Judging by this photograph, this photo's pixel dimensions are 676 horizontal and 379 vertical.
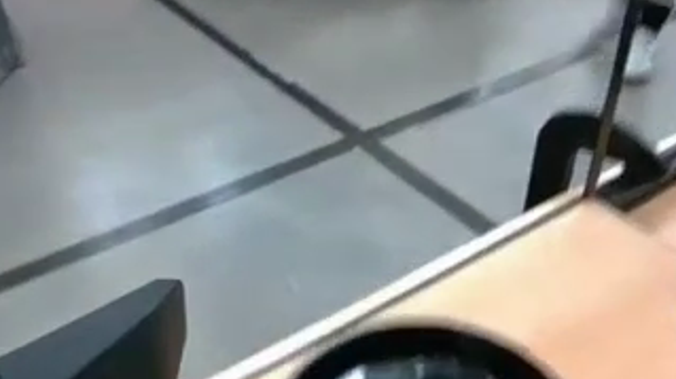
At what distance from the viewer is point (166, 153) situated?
2.156 meters

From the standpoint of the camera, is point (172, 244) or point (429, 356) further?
point (172, 244)

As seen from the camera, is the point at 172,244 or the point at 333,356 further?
the point at 172,244

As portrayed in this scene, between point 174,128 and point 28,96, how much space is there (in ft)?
2.093

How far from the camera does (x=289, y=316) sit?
5.131ft

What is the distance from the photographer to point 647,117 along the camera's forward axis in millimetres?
2294

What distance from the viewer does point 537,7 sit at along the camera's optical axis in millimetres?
3128

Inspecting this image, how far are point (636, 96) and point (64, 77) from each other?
6.916ft

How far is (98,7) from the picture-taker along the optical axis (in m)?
3.217

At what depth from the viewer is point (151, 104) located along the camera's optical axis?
2.425 meters

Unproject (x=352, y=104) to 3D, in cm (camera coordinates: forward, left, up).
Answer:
(240.4, -5.2, 29.6)

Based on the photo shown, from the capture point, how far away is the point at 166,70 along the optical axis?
2650 millimetres

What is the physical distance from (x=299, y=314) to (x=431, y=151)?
2.607 ft

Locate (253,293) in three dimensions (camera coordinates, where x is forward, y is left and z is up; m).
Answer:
(1.628, 0.200, -0.245)

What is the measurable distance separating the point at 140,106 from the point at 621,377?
7.498 feet

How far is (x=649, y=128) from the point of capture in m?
2.238

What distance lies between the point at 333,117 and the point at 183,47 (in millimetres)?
852

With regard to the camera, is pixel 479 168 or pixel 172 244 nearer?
pixel 172 244

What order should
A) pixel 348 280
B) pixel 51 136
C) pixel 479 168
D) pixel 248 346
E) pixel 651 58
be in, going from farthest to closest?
1. pixel 651 58
2. pixel 51 136
3. pixel 479 168
4. pixel 348 280
5. pixel 248 346

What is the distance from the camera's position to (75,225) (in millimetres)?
1868

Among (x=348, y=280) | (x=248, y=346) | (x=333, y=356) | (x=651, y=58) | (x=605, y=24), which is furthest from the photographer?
(x=605, y=24)

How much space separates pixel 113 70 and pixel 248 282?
1.369m

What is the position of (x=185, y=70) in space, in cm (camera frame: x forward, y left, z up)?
(264.7, 58.3, 45.4)
